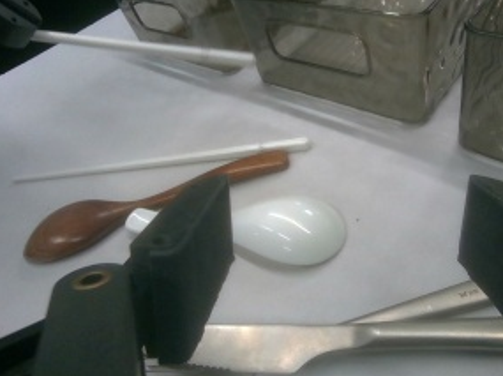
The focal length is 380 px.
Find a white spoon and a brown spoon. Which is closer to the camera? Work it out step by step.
White spoon: pixel (290, 228), depth ≈ 21.7 cm
Brown spoon: pixel (75, 228), depth ≈ 23.9 cm
Comparison: 21.7 < 23.9
Closer to the camera: white spoon
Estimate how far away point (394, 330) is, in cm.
15.9
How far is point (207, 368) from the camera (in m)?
0.163
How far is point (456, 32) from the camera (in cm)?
23.5
